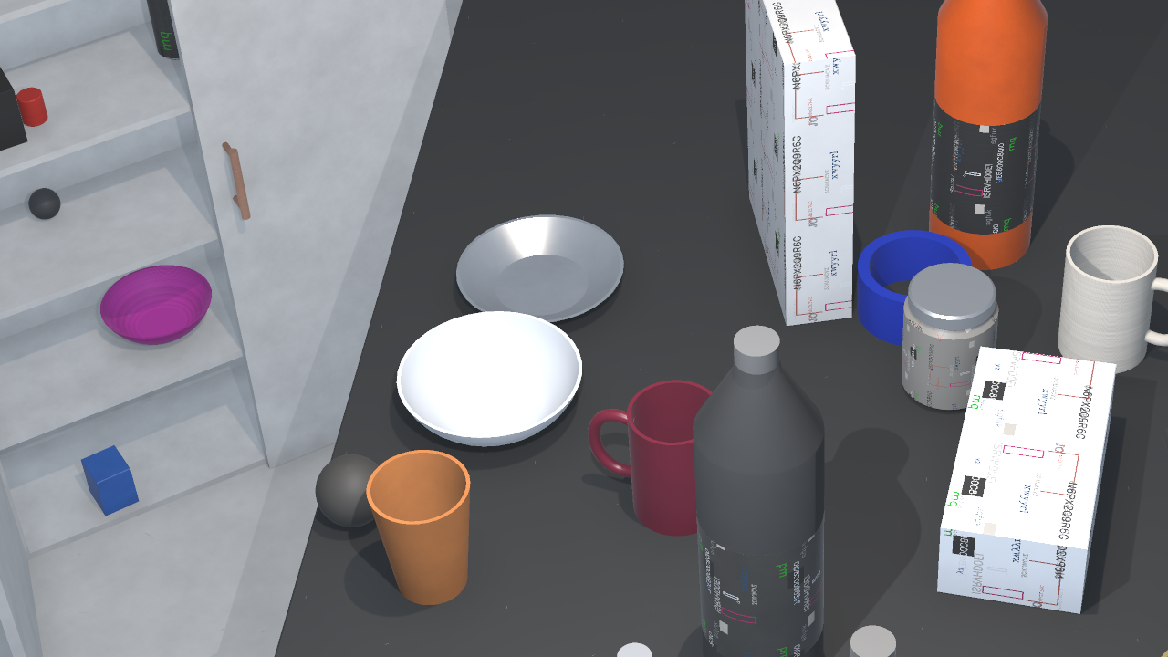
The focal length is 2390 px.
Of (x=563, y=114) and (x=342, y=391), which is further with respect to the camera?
(x=342, y=391)

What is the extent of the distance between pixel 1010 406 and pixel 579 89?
0.638m

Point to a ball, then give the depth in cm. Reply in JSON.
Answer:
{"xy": [346, 490], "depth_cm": 183.7}

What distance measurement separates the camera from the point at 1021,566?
68.66 inches

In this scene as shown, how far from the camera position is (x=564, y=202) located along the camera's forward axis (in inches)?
85.20

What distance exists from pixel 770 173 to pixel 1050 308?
0.264 meters

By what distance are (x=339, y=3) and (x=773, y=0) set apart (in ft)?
3.466

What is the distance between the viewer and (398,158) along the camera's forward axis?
3037mm

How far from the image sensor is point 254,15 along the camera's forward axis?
280.6 cm

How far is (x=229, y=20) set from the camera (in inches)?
109.96

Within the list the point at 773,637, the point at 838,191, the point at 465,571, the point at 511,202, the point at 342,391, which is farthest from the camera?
the point at 342,391

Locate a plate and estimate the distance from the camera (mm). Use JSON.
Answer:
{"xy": [540, 267], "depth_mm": 2091}

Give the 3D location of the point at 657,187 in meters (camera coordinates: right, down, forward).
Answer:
(0.067, -0.128, 2.172)

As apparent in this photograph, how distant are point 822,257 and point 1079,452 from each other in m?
0.296

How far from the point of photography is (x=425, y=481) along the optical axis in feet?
5.919

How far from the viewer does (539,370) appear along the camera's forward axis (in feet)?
6.499

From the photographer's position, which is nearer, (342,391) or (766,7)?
(766,7)

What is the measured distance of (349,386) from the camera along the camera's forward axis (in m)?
3.225

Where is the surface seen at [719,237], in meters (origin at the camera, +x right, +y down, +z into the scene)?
(0.120, -0.080, 2.113)
